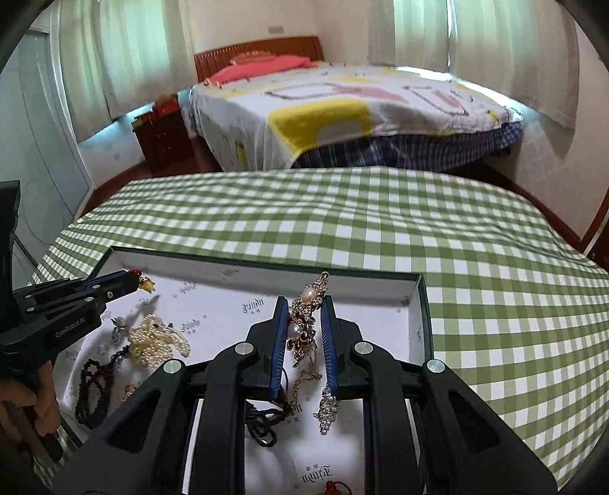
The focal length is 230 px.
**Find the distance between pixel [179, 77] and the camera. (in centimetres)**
It's about 149.8 cm away.

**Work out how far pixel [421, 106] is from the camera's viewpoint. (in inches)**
Close to 20.7 in.

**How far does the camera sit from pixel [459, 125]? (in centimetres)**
Maybe 57.7 cm.

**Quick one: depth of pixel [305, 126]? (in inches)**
Roughly 15.5 in.

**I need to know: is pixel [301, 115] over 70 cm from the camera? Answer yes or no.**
no

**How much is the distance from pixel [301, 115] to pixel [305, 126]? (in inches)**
Around 0.9 in, point to point.

